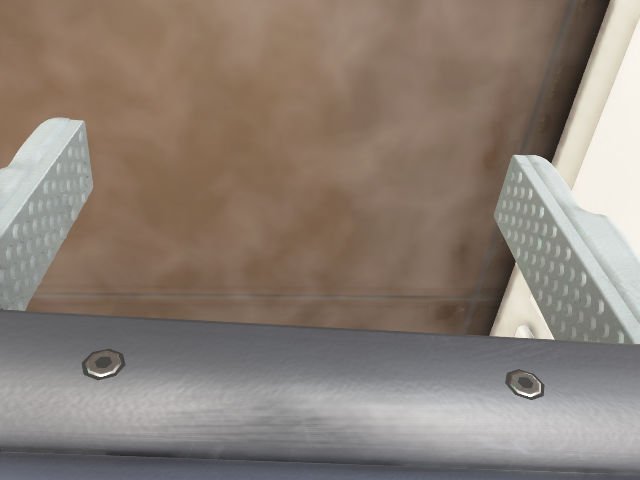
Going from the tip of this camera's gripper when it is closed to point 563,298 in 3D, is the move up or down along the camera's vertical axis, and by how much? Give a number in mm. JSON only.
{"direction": "down", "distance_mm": 31}

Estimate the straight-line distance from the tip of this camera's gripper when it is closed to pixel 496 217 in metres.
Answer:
0.056

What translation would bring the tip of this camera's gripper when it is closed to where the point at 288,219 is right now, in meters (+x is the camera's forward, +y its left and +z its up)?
(0.251, 0.017, -0.005)

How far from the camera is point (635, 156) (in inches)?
11.55

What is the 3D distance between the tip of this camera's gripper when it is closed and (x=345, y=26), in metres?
0.208

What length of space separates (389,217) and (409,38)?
124 mm

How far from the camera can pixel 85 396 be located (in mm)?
66

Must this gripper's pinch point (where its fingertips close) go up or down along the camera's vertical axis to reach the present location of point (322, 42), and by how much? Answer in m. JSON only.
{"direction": "up", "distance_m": 0.094}

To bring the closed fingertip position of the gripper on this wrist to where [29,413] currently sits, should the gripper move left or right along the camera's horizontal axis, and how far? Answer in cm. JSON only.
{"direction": "left", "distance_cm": 2.6}

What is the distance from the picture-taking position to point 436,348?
0.078 meters

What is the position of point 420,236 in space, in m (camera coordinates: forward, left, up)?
(0.434, -0.072, 0.003)

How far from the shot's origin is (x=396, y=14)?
0.342 meters

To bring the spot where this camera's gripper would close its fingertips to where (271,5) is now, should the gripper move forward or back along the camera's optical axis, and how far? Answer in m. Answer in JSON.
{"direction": "forward", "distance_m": 0.169}

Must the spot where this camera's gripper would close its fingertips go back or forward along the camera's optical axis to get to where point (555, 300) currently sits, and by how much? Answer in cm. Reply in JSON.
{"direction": "back", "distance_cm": 3.2}

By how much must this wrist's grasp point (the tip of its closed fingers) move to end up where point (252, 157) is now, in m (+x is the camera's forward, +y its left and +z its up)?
(0.221, 0.038, 0.034)

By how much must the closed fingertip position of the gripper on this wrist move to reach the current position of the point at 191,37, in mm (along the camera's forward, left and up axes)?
(174, 67, 94)

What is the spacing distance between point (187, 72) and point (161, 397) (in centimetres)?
30.8

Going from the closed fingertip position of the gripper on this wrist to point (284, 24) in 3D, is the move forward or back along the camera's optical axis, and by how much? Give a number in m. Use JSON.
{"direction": "forward", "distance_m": 0.175}

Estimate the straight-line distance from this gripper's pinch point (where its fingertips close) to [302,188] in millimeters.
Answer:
238

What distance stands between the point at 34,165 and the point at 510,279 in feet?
1.233
